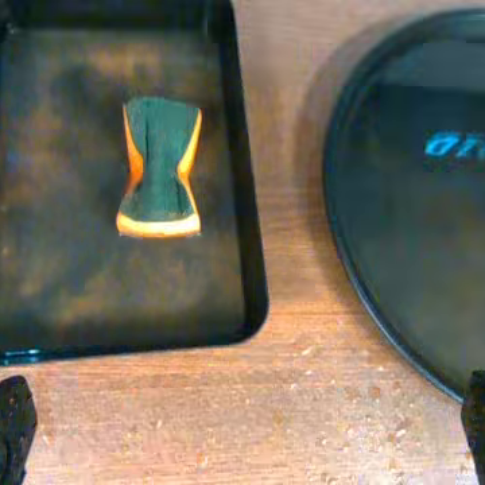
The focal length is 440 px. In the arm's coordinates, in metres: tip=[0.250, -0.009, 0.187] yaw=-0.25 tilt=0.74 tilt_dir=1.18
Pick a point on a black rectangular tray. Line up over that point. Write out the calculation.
Black rectangular tray: at (59, 288)
Going straight down, the gripper lands at: (208, 377)
Gap right in the picture ≈ -0.101 m
Gap up in the picture ≈ 0.055 m
Picture right, in the arm's axes = (cos(yaw), sin(yaw)) = (cos(-0.25), sin(-0.25)) = (0.969, -0.247)
Picture up, in the arm's axes = (-sin(yaw), cos(yaw)) = (0.247, 0.969)
Move = gap right * picture right + gap up * picture up = -0.101 * (0.969, -0.247) + 0.055 * (0.247, 0.969) = (-0.084, 0.078) m
Goal = tip + move = (0.250, -0.009) + (-0.084, 0.078) = (0.166, 0.069) m
Distance to move = sqrt((-0.084)^2 + 0.078^2) = 0.115 m
Lined up before moving (within 0.02 m)? 0.115 >= 0.02, so no
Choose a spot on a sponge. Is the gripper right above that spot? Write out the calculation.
Sponge: at (159, 214)
Going straight down, the gripper lands at: (208, 377)
Gap right in the picture ≈ -0.037 m
Gap up in the picture ≈ 0.101 m
Picture right, in the arm's axes = (cos(yaw), sin(yaw)) = (cos(-0.25), sin(-0.25)) = (0.969, -0.247)
Picture up, in the arm's axes = (-sin(yaw), cos(yaw)) = (0.247, 0.969)
Move = gap right * picture right + gap up * picture up = -0.037 * (0.969, -0.247) + 0.101 * (0.247, 0.969) = (-0.011, 0.107) m
Goal = tip + move = (0.250, -0.009) + (-0.011, 0.107) = (0.239, 0.098) m
Distance to move = sqrt((-0.011)^2 + 0.107^2) = 0.108 m
Lined up (within 0.02 m)? 0.108 >= 0.02, so no
